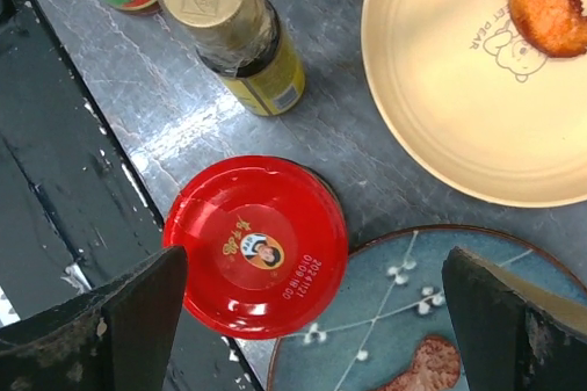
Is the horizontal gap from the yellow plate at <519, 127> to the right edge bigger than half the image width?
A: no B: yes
A
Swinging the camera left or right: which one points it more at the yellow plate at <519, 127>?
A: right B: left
A
